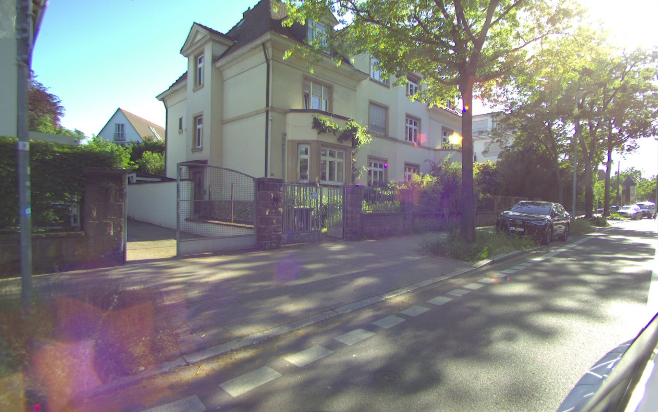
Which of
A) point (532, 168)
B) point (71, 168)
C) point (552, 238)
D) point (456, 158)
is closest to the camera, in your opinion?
point (71, 168)

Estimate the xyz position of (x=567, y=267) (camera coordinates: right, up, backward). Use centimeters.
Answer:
(575, -150, -806)

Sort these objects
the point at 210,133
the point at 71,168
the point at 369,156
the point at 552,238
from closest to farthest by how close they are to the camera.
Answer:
1. the point at 71,168
2. the point at 552,238
3. the point at 210,133
4. the point at 369,156

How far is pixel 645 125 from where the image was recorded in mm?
31817

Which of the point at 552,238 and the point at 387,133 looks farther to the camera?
the point at 387,133

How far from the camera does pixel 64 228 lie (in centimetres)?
616

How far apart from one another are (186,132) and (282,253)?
14.2 m

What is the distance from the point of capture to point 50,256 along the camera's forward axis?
572cm

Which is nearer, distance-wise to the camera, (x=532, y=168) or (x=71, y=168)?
(x=71, y=168)

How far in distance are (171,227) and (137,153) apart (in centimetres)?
2588

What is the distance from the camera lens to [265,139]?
50.2 feet

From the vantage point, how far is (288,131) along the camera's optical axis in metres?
15.4

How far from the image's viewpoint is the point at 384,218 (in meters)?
12.5

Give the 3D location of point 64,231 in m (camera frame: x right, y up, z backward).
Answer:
(-4.46, -0.49, -5.84)

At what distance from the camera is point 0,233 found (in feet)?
17.6

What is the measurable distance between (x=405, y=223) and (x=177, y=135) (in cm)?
1631

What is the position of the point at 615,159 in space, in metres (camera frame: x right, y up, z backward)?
(30.09, 4.25, -35.18)

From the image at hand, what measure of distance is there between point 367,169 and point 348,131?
13.5 ft

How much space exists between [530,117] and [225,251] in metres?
17.2

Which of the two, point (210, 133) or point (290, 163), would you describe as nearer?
point (290, 163)

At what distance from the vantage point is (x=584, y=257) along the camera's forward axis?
9.55m

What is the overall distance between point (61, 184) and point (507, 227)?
503 inches

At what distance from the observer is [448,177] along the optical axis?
16.5 meters
